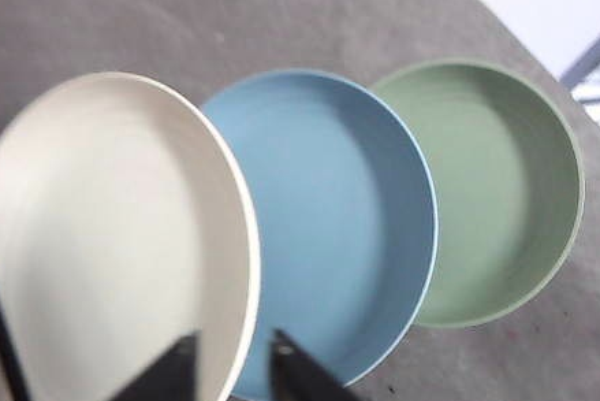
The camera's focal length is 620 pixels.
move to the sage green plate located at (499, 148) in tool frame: right by 19.9 cm, down by 3.9 cm, forward by 35.7 cm
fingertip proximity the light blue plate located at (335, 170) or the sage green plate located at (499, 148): the light blue plate
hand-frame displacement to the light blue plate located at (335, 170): right by 6.2 cm, down by 3.3 cm, forward by 27.2 cm
